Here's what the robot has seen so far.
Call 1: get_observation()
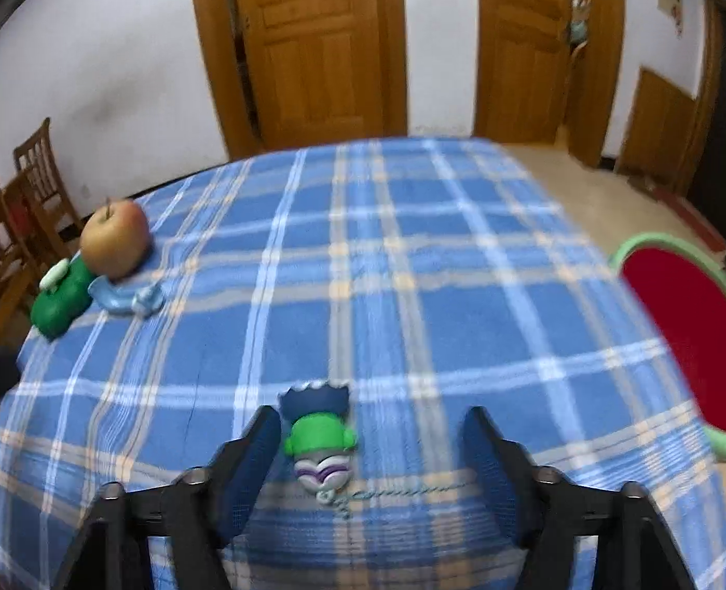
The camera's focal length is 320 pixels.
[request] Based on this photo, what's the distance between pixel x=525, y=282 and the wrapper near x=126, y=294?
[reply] 11.0 inches
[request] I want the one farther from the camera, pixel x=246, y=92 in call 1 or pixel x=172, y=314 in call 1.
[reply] Pixel x=246, y=92 in call 1
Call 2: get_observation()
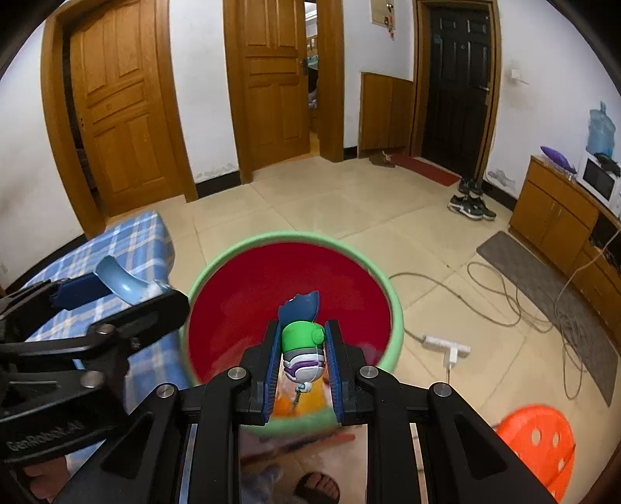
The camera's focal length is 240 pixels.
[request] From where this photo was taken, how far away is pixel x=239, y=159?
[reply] 63.1 inches
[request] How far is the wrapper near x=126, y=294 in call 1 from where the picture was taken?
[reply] 7.7 inches
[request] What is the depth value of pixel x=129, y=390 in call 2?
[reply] 5.8 inches
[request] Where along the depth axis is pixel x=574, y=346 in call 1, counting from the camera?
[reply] 5.7 inches
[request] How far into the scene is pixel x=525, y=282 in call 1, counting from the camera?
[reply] 7.0 inches
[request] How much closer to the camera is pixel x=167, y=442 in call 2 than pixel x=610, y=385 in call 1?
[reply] 3.1 inches
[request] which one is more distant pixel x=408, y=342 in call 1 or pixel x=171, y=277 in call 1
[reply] Pixel x=171, y=277 in call 1
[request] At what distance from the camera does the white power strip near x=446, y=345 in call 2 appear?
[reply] 26.3 inches
